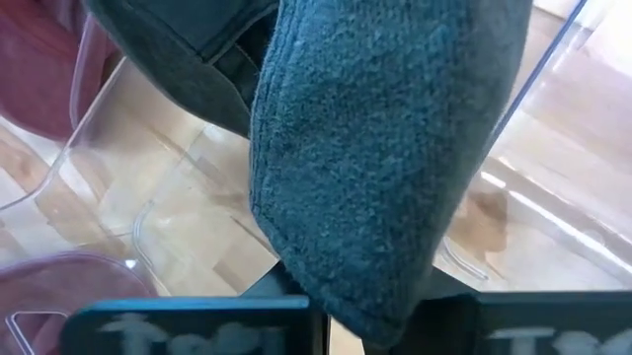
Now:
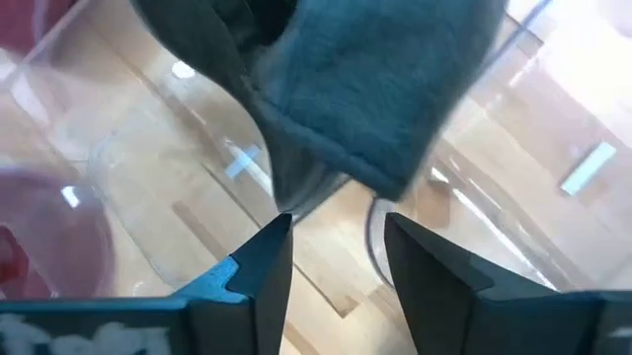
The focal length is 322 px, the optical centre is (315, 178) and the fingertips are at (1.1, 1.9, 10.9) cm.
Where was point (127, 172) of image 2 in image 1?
[169, 237]
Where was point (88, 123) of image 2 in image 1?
[128, 196]
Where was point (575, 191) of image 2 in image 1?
out of view
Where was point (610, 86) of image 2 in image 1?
out of view
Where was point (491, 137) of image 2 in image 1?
[543, 145]
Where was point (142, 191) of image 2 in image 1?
[184, 255]
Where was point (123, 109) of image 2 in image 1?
[158, 177]
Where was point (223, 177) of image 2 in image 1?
[257, 231]
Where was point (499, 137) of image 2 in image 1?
[554, 142]
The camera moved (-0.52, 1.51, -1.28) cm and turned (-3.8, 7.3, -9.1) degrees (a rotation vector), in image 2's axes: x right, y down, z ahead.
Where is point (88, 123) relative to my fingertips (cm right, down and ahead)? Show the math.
Match in image 1: (128, 196)
Lens distortion: small, but there's too little parallax to triangulate reliably
Depth: about 27.2 cm
Right of the camera: about -19.4 cm
Down from the camera: about -4.7 cm
Offset = (right, down, depth) - fingertips = (-19.4, -4.7, 27.2) - (1.1, 1.9, 10.9) = (-20.5, -6.6, 16.3) cm
If I closed now, would that point be between the fingertips? no
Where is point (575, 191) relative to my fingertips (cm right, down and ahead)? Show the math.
Match in image 1: out of view, so can't triangulate
Depth: about 20.9 cm
Right of the camera: about 17.1 cm
Down from the camera: about 0.9 cm
Offset = (right, down, depth) - fingertips = (17.1, 0.9, 20.9) - (1.1, 1.9, 10.9) = (16.0, -1.0, 10.0) cm
If I closed now, would that point be between the fingertips? no
